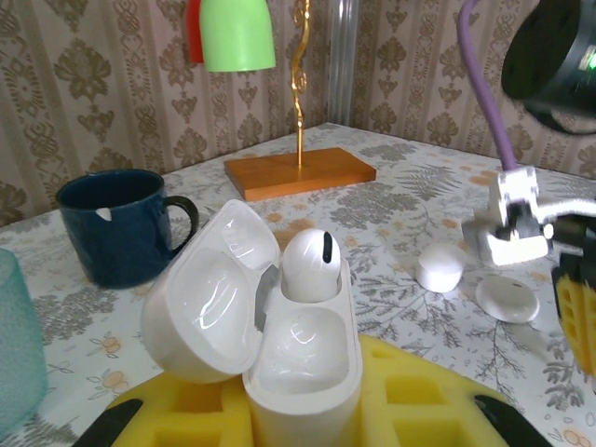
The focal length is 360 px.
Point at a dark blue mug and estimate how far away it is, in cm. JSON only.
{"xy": [115, 223], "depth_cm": 29.6}
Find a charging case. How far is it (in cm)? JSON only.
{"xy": [303, 364], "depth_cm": 6.5}
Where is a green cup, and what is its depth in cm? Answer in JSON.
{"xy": [237, 33], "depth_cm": 37.1}
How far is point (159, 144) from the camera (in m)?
0.571
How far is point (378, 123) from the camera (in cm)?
86.7
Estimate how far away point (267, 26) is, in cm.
39.2
